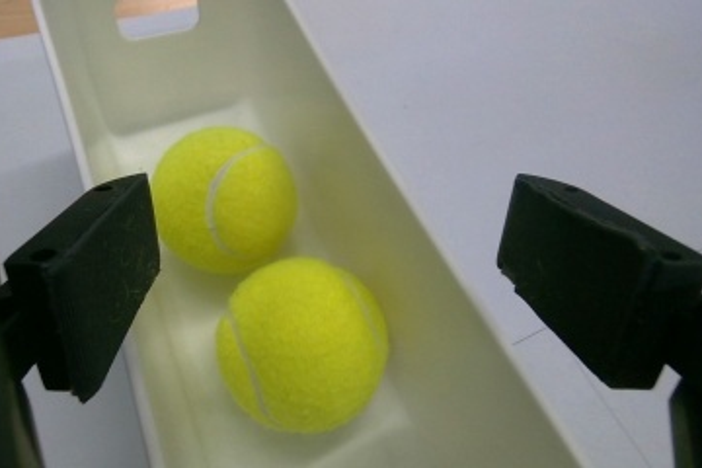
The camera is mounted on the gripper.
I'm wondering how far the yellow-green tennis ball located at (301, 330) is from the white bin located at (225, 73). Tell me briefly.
About 16.8 cm, straight-line.
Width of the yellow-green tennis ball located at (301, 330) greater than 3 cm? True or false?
True.
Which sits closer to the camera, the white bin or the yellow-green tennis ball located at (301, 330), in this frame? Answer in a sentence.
It looks like the yellow-green tennis ball is nearer.
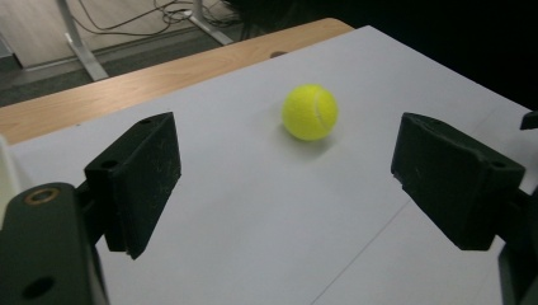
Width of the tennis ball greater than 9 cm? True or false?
False.
